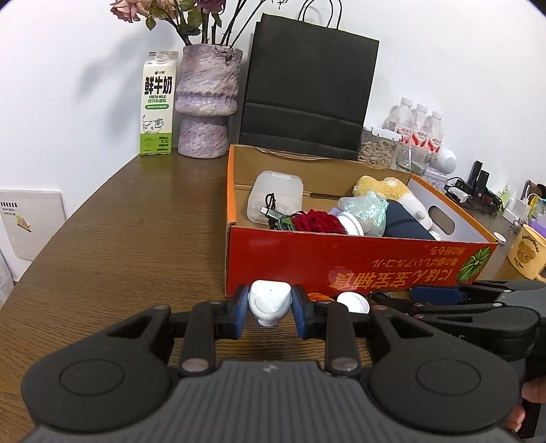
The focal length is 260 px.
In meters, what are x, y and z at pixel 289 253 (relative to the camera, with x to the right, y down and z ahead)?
(0.013, 0.018, 0.183)

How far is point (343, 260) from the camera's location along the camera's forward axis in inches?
7.64

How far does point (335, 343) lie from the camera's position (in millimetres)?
71

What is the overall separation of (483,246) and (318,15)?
1.987ft

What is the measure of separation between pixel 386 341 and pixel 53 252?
12.11 inches

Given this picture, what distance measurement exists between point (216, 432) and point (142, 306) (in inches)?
6.89

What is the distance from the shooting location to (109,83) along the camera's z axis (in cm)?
48.5

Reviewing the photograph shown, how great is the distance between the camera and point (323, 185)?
41.1 centimetres

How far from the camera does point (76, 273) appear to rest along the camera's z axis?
19.2 cm

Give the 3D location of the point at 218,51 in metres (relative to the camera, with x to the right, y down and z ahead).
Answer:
(-0.099, -0.334, 0.390)

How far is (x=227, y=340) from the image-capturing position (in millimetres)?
172

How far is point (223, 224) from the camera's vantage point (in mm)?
308

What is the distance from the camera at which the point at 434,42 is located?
1.555 ft

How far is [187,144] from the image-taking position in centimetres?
50.0

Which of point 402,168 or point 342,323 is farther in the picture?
point 402,168

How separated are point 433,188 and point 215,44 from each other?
474 mm

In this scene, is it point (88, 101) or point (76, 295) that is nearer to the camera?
point (76, 295)

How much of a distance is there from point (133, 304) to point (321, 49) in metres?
0.533

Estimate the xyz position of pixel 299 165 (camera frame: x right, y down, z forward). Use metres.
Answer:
(0.044, -0.097, 0.389)

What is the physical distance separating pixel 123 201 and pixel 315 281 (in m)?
0.286

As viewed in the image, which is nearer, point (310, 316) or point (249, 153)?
point (310, 316)

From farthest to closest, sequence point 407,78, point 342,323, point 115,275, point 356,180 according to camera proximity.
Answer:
1. point 407,78
2. point 356,180
3. point 115,275
4. point 342,323

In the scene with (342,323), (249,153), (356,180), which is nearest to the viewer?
(342,323)
